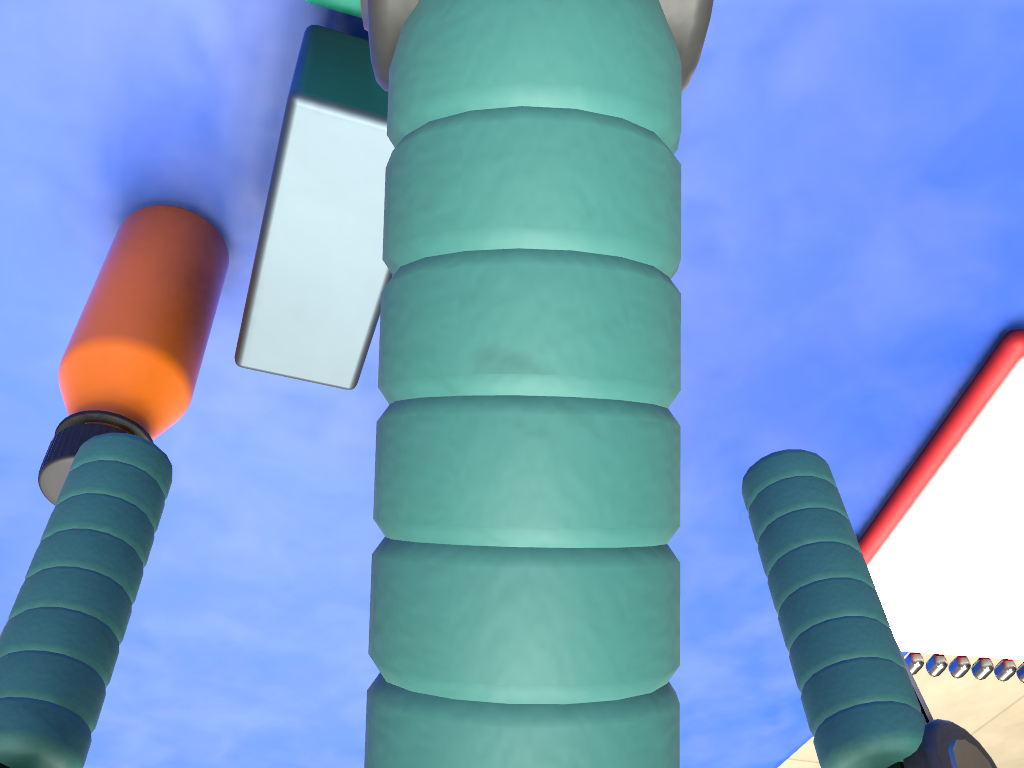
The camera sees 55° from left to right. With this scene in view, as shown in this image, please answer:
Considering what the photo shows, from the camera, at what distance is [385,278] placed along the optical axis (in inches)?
11.42

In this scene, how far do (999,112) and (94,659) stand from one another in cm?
33.3

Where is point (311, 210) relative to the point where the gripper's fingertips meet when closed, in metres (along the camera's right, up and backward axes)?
(-0.051, 0.039, -0.142)

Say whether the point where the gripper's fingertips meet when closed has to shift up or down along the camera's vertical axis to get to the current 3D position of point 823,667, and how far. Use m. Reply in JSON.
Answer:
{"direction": "down", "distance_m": 0.045}

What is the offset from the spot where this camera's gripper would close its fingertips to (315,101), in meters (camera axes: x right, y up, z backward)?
(-0.045, 0.064, -0.120)

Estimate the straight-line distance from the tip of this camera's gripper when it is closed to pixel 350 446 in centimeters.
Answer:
31.6

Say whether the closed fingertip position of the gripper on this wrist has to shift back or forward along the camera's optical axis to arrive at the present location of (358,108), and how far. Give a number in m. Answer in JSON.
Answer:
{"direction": "forward", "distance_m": 0.124}

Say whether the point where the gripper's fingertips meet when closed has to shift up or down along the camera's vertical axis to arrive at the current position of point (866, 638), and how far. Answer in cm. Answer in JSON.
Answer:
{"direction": "down", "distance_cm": 4.1}

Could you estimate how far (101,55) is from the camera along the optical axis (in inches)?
12.15

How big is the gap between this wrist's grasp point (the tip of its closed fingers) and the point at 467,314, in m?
0.091

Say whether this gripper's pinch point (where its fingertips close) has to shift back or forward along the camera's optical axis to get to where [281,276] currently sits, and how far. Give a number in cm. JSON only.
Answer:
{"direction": "forward", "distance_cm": 15.7}

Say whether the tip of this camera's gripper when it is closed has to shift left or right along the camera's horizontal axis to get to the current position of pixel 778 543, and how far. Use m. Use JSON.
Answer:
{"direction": "right", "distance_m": 0.043}

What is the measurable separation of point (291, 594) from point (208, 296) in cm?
23.0

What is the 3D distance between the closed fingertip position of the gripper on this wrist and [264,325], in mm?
184

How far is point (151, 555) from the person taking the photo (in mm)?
486

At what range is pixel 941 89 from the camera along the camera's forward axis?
1.080 ft

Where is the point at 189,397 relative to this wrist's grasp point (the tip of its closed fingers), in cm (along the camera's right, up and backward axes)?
(-9.6, -1.3, -17.8)

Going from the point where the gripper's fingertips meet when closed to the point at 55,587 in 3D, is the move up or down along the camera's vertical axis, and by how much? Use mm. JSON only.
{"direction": "down", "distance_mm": 34}

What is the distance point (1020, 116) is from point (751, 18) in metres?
0.106

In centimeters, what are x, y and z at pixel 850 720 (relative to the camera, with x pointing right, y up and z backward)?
(4.1, -4.1, -11.8)
